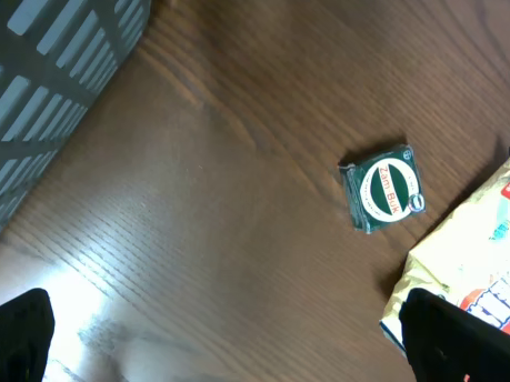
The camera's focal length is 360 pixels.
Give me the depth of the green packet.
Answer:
roughly 31.5 centimeters
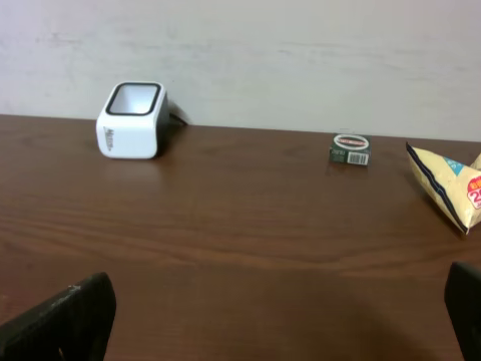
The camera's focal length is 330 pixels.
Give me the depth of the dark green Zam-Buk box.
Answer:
roughly 50.8 centimeters
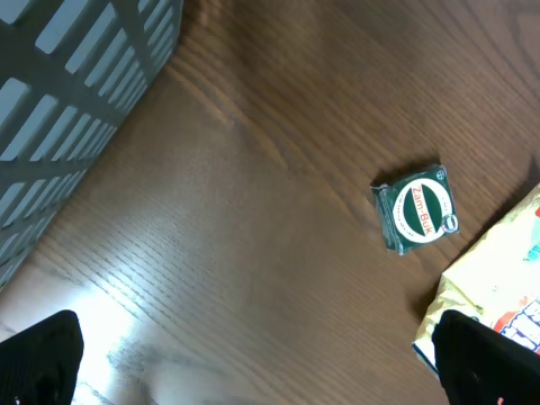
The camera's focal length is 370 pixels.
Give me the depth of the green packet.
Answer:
roughly 31.5 centimeters
